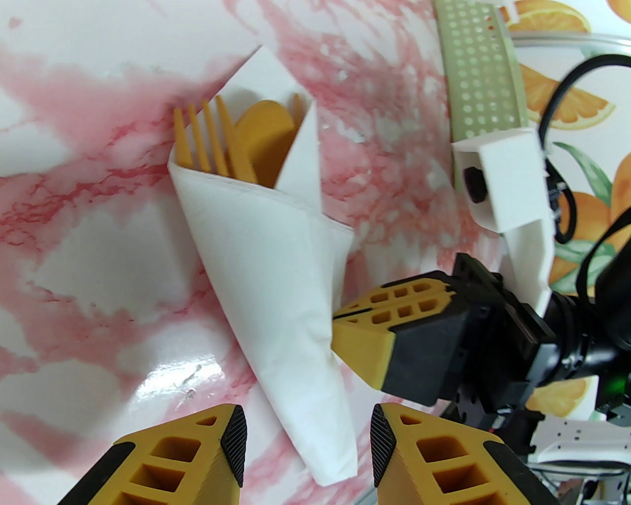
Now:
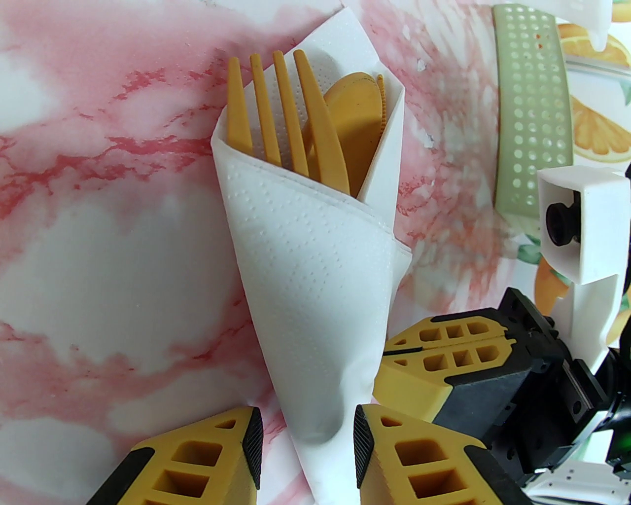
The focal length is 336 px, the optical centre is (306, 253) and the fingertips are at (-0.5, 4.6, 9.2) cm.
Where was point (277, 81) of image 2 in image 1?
[205, 119]
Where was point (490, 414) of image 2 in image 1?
[441, 359]
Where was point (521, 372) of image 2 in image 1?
[457, 316]
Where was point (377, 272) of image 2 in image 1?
[294, 238]
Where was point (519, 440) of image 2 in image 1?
[480, 385]
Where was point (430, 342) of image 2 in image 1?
[378, 303]
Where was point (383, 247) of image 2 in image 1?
[296, 219]
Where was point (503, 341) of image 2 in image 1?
[443, 294]
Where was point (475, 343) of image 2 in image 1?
[418, 299]
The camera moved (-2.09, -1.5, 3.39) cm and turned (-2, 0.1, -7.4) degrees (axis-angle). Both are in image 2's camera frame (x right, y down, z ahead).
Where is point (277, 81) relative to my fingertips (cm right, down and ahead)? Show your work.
Match in image 1: (205, 119)
Lens distortion: too large to triangulate
Depth ~ 7.2 cm
Right of the camera ~ -0.7 cm
Down from the camera ~ -4.2 cm
Offset = (right, down, depth) - fingertips = (-0.7, -4.2, 7.2) - (-0.5, 4.6, 9.2) = (-0.2, -8.8, -2.0) cm
Is that point where the fingertips would close? no
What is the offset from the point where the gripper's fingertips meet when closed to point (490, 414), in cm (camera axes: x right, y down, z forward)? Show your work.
Match in image 1: (441, 359)
Lens distortion: too large to triangulate
Depth ~ 11.0 cm
Right of the camera ~ 7.7 cm
Down from the camera ~ 6.7 cm
Offset = (right, down, depth) - fingertips = (7.7, 6.7, 11.0) - (-0.5, 4.6, 9.2) = (8.2, 2.1, 1.8) cm
Is that point where the fingertips would close? no
